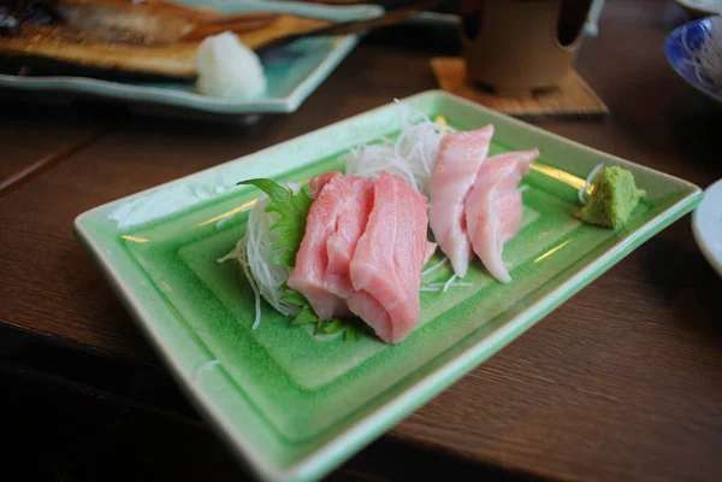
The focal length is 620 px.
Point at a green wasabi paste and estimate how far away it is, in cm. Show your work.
Location: (611, 199)
Edges: (592, 223), (631, 172)
Apparent size = √((631 - 592)² + (223 - 172)²) = 64 px
Real size ≈ 2.6 cm
Depth = focal length · real size / apparent size = 620 · 2.6 / 64 = 25.2 cm
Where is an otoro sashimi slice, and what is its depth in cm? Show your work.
Location: (390, 259)
Edges: (383, 339), (397, 176)
Apparent size = √((397 - 383)² + (339 - 176)²) = 164 px
Real size ≈ 5.8 cm
Depth = focal length · real size / apparent size = 620 · 5.8 / 164 = 21.9 cm
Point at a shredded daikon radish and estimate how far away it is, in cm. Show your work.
Location: (261, 262)
Edges: (258, 325), (259, 198)
Apparent size = √((259 - 258)² + (325 - 198)²) = 127 px
Real size ≈ 4.8 cm
Depth = focal length · real size / apparent size = 620 · 4.8 / 127 = 23.4 cm
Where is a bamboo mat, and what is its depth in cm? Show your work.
Location: (522, 106)
Edges: (437, 78), (608, 110)
Apparent size = √((608 - 437)² + (110 - 78)²) = 174 px
Real size ≈ 10.9 cm
Depth = focal length · real size / apparent size = 620 · 10.9 / 174 = 38.8 cm
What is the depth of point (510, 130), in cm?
31.9
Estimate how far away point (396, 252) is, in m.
0.228
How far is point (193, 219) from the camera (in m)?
0.265
